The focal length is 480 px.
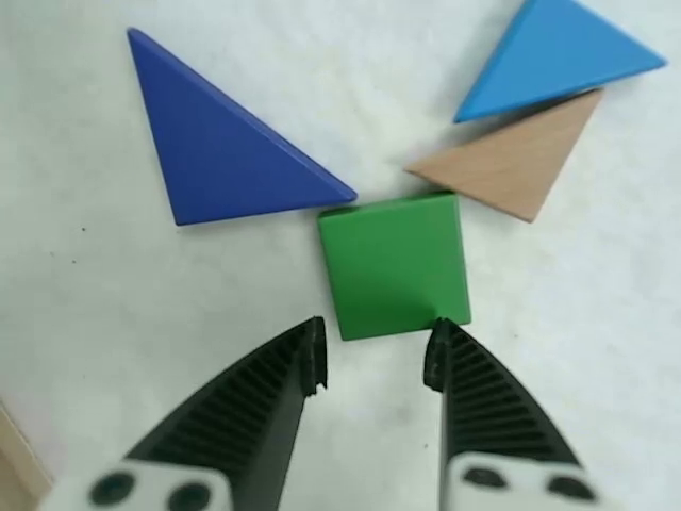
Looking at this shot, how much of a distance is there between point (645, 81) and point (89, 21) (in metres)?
0.134

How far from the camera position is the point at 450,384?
10.2 cm

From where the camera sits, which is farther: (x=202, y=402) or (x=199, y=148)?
(x=199, y=148)

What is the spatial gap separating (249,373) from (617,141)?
0.335 feet

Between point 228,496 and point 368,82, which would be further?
point 368,82

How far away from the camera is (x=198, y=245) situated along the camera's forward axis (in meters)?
0.134

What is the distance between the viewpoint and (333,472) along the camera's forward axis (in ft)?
0.506

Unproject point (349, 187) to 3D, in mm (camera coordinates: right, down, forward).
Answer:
(-1, -17, 120)

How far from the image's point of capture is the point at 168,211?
0.431ft

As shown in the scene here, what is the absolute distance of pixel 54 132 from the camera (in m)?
0.127

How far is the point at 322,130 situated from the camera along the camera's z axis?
122 millimetres

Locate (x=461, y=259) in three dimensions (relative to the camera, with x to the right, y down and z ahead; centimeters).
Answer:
(2.7, 0.1, 12.1)

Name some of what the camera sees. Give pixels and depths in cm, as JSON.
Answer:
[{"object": "light blue triangle", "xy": [552, 53], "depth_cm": 10.3}, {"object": "green square", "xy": [393, 264], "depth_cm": 12.2}, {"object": "bare-wood triangle", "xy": [516, 160], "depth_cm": 11.2}]

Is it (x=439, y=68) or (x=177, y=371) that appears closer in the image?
(x=439, y=68)

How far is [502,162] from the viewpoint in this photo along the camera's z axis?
113 millimetres

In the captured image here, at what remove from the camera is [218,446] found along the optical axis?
8.3cm

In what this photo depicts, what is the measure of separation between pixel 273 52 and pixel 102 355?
0.337ft

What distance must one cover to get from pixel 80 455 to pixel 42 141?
0.102 m
